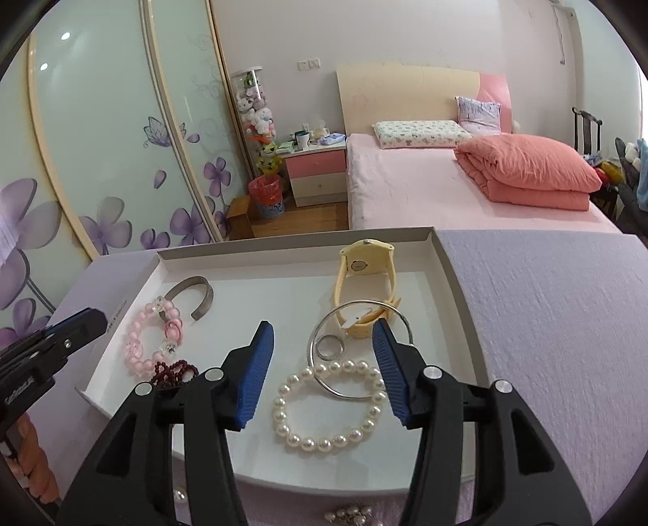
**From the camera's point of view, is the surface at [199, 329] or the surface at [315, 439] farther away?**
the surface at [199, 329]

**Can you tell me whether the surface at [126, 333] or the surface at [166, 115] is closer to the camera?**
the surface at [126, 333]

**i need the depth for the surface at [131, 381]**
16.5 centimetres

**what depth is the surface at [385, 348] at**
9.8 centimetres

